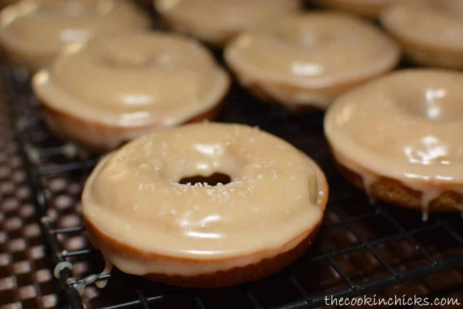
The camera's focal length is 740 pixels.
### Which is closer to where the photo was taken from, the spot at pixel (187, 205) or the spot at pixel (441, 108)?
The spot at pixel (187, 205).

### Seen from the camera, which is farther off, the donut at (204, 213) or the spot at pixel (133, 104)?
The spot at pixel (133, 104).

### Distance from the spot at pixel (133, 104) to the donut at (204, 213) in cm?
~8.6 cm.

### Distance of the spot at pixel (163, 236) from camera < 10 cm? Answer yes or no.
No.

